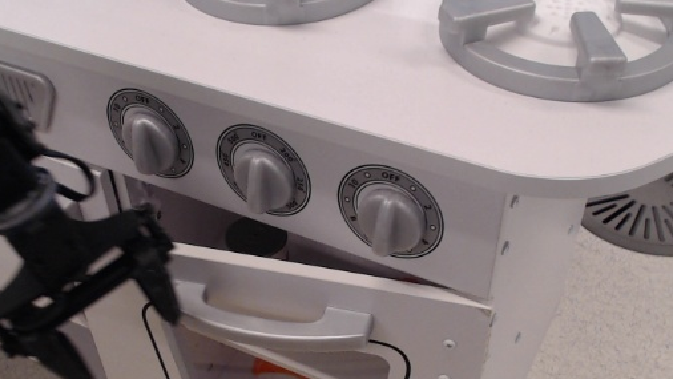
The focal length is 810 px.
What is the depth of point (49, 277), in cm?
39.3
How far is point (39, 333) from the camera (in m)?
0.403
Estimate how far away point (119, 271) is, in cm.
42.0
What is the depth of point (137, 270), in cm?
41.4
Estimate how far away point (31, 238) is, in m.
0.377
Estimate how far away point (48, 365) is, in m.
0.417
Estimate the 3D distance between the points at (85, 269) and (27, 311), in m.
0.039
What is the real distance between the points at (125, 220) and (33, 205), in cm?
5.8
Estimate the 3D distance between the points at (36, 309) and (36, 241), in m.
0.052
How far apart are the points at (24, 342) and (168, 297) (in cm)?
7.7
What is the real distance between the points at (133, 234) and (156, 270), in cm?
2.2
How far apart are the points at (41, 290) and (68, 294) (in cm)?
2.2
